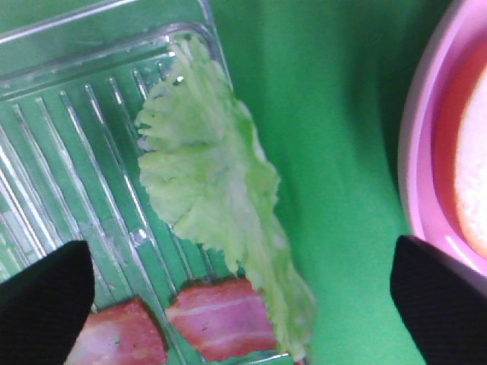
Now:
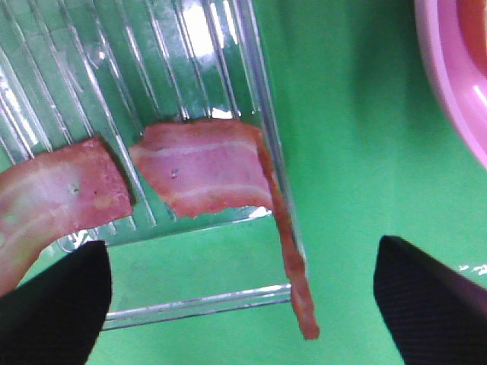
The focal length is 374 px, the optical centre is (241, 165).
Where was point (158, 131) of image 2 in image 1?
[191, 294]
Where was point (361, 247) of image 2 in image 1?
out of view
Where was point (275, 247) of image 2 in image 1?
out of view
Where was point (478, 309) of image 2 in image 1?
on the gripper
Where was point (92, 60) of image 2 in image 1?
[135, 240]
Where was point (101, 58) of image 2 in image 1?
[143, 237]
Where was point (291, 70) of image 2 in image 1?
[301, 236]
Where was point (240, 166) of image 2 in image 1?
[262, 316]
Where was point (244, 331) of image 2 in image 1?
out of view
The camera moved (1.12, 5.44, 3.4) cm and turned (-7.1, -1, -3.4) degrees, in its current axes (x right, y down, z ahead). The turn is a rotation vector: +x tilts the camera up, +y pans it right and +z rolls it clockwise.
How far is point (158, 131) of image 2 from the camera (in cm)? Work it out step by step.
Same point in image 1: (191, 294)
Lens distortion: small
Corrected for the turn = (191, 294) rotated by (7.1, 1, 3.4) degrees = (193, 241)
Shift in y = 241 - 131 = 110 px
Pixels from centre = 241 - 165 = 76 px
Depth = (focal length * move down - pixels from centre * move ahead) / shift = (374 * 5.44 - 76 * 3.4) / 110 = (2034.56 - 258.4) / 110 = 1776.16 / 110 = 16.1 cm
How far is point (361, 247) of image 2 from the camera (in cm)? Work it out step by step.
Same point in image 1: out of view, so can't triangulate
Estimated depth ~ 19.9 cm
